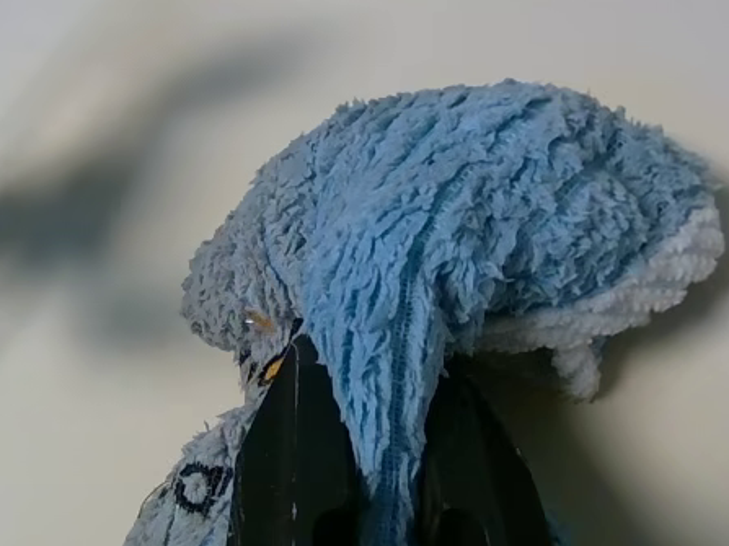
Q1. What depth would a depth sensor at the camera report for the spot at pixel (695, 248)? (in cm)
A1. 11

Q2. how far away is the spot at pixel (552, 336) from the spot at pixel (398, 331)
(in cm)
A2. 3

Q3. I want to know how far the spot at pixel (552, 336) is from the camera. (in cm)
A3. 12

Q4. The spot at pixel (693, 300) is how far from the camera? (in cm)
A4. 12

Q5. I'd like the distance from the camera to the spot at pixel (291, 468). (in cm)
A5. 8

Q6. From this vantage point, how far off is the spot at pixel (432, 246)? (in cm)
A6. 10

